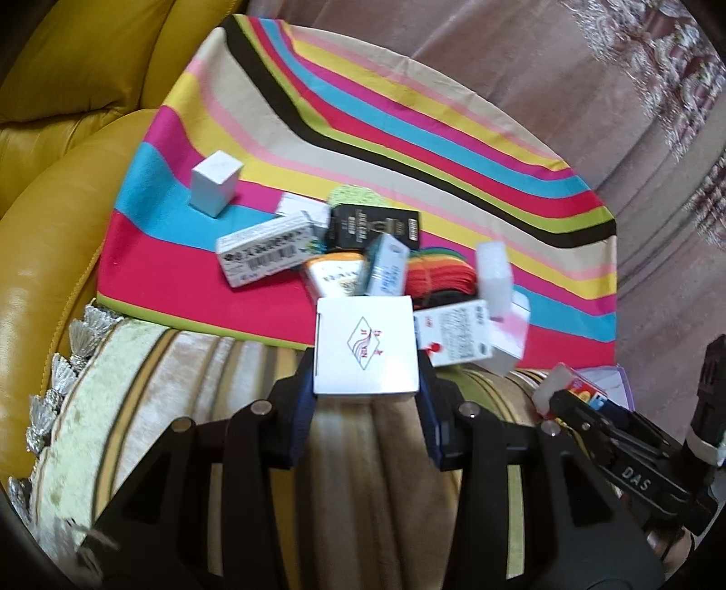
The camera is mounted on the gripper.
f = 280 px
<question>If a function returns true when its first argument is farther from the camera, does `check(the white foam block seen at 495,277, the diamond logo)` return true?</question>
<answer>yes</answer>
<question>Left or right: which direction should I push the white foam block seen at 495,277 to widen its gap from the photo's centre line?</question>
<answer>right</answer>
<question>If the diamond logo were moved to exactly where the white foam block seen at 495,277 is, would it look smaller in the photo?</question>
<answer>yes</answer>
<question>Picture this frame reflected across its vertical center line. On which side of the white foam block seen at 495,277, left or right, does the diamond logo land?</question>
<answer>right</answer>
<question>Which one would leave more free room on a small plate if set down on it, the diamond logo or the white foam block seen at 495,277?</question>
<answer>the diamond logo</answer>
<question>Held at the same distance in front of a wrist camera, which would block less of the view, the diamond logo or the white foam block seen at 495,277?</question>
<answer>the diamond logo</answer>
